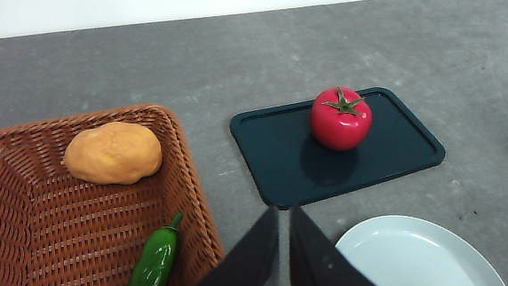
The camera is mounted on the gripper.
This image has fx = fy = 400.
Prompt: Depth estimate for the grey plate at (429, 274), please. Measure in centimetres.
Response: 42 cm

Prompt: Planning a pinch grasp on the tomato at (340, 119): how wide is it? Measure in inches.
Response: 3 in

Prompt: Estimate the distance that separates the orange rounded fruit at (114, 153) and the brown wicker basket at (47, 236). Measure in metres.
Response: 0.10 m

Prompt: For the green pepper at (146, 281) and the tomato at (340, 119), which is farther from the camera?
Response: the tomato

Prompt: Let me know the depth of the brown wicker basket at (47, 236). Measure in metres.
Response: 0.40 m

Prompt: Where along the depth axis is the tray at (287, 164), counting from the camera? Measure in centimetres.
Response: 51 cm

